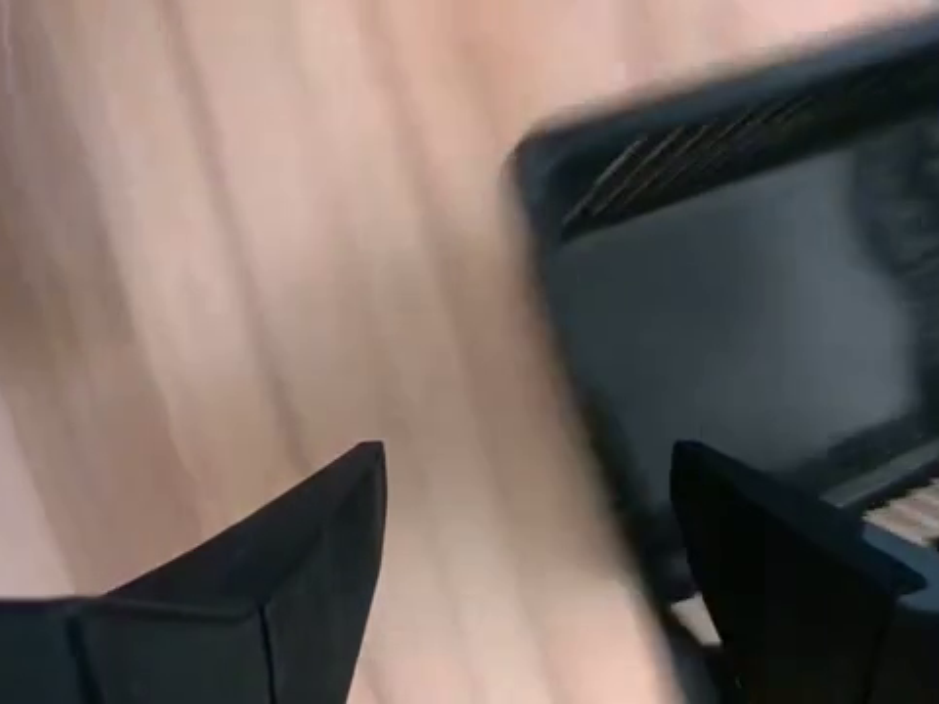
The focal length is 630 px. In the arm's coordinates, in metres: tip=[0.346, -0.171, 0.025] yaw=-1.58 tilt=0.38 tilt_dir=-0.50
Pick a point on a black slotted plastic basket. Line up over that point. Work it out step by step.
Black slotted plastic basket: pixel (877, 175)
Spot straight below the gripper: (497, 436)
Offset right in the picture: about 0.096 m
Offset up in the picture: about 0.063 m
Picture right, in the arm's axes = (cos(yaw), sin(yaw)) = (cos(-1.58), sin(-1.58)) = (-0.009, -1.000)
Picture up, in the arm's axes = (-sin(yaw), cos(yaw)) = (1.000, -0.009)
Move = offset right * picture right + offset up * picture up = 0.096 * (-0.009, -1.000) + 0.063 * (1.000, -0.009) = (0.062, -0.097) m
Target = tip + move = (0.346, -0.171) + (0.062, -0.097) = (0.408, -0.268) m
Length of the move = sqrt(0.062^2 + (-0.097)^2) = 0.115 m
Lined up already (within 0.02 m)? 0.115 >= 0.02, so no
